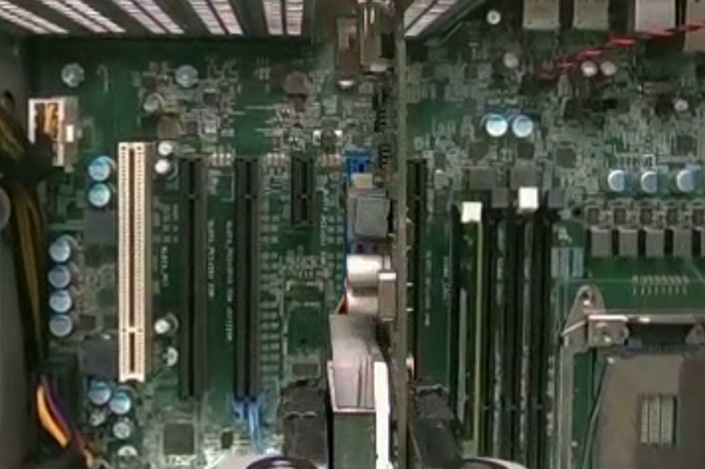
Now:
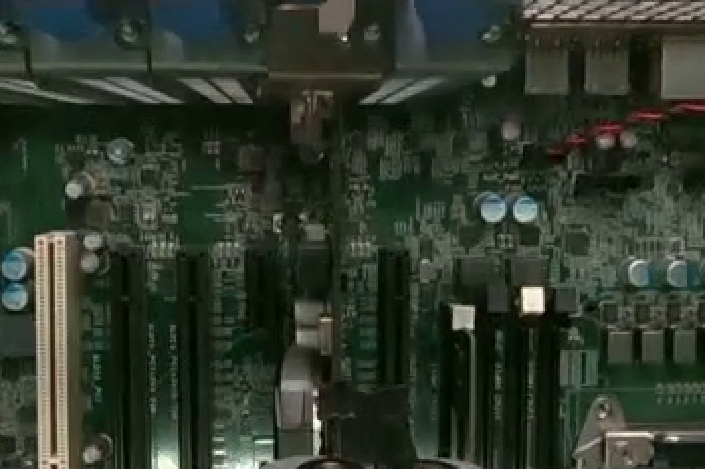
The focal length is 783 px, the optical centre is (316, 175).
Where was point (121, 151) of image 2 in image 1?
[187, 76]
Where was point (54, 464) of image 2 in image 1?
[132, 332]
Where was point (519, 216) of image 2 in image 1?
[518, 132]
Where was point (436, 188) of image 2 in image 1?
[449, 110]
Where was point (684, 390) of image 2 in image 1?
[654, 282]
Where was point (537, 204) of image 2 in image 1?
[533, 123]
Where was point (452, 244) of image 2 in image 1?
[462, 157]
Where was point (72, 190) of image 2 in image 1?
[147, 108]
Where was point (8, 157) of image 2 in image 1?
[92, 81]
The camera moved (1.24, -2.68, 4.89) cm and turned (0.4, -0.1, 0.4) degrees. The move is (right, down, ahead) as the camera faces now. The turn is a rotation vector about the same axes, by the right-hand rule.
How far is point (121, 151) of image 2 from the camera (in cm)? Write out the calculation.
Same point in image 1: (187, 76)
Lens distortion: small
Without the rotation = (187, 76) rotated by (-0.4, 0.1, -0.4) degrees = (188, 82)
Shift in y = 82 - 151 = -69 px
Pixels from centre = 82 - 175 = -93 px
Depth = (focal length * move down - pixels from centre * move ahead) / shift = (783 * (-2.68) - (-93) * 4.89) / (-69) = (-2098.44 - (-454.77)) / (-69) = -1643.67 / (-69) = 23.8 cm
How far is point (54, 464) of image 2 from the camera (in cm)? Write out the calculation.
Same point in image 1: (132, 332)
Lens distortion: small
Without the rotation = (132, 332) rotated by (-0.4, 0.1, -0.4) degrees = (134, 339)
Shift in y = 339 - 464 = -125 px
Pixels from centre = 339 - 175 = 164 px
Depth = (focal length * move down - pixels from centre * move ahead) / shift = (783 * (-2.68) - 164 * 4.89) / (-125) = (-2098.44 - 801.96) / (-125) = -2900.4 / (-125) = 23.2 cm
